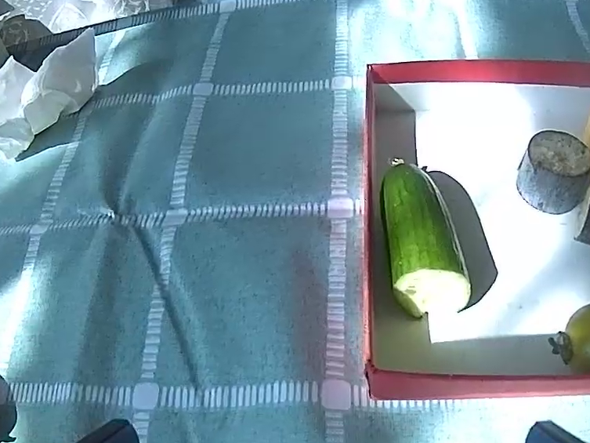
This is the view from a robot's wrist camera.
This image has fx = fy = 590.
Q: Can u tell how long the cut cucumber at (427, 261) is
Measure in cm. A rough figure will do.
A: about 7 cm
